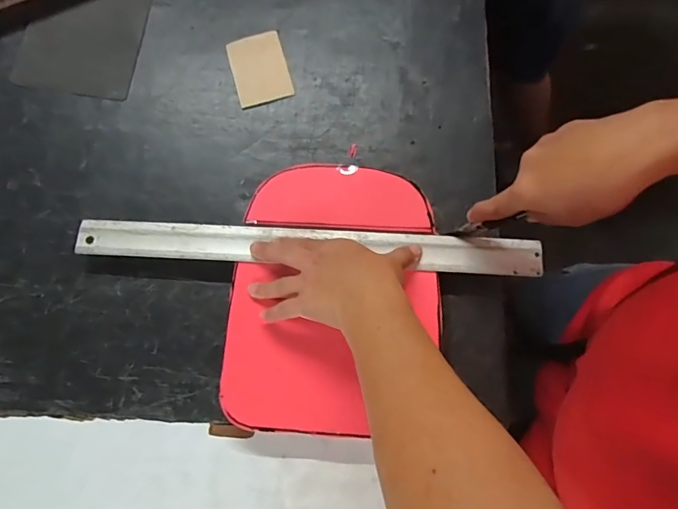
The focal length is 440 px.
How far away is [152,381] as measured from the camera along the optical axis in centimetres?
46.6

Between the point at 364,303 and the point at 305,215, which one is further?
the point at 305,215

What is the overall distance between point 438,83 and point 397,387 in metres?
0.415

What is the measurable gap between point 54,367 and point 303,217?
0.315 metres

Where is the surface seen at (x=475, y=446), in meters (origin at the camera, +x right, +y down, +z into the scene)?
(0.067, 0.094, 0.214)

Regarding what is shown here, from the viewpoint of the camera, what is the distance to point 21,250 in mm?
501

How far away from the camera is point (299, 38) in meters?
0.553

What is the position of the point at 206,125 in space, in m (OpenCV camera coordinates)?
(-0.162, -0.157, 0.532)

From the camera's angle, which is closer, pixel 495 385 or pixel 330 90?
pixel 495 385

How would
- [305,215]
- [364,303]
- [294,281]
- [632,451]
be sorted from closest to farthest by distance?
[632,451], [364,303], [294,281], [305,215]

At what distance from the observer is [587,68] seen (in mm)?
1358

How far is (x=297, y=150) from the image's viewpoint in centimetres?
52.3

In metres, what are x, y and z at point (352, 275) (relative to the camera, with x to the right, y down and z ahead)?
(0.012, 0.017, 0.366)

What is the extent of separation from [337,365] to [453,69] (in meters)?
0.392

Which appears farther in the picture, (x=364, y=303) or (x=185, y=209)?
(x=185, y=209)

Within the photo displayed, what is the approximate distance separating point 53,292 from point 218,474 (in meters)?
0.272

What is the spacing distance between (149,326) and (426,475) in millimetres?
369

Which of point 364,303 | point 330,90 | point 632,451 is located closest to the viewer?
point 632,451

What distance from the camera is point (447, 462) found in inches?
8.29

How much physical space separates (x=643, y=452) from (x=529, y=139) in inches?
42.12

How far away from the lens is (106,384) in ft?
1.529

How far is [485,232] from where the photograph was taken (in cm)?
46.5

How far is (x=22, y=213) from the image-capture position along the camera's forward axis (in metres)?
0.510
